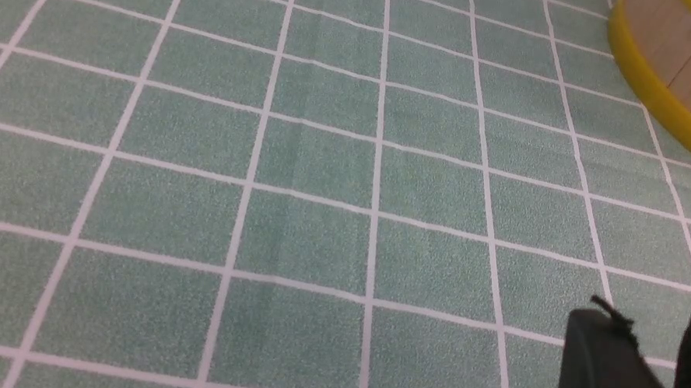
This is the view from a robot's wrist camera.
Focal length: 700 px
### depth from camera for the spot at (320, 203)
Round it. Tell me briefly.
The spot at (320, 203) sits about 26 cm away.

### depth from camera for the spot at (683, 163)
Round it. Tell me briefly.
The spot at (683, 163) sits about 34 cm away.

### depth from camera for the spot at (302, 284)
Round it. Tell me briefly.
The spot at (302, 284) sits about 23 cm away.

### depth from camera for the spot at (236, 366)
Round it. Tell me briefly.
The spot at (236, 366) sits about 21 cm away.

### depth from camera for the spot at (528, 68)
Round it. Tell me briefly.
The spot at (528, 68) sits about 36 cm away.

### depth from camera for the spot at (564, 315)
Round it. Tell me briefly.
The spot at (564, 315) sits about 26 cm away.

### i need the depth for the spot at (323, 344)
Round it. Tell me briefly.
Roughly 22 cm.

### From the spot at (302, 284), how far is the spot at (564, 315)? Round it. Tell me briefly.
About 10 cm.

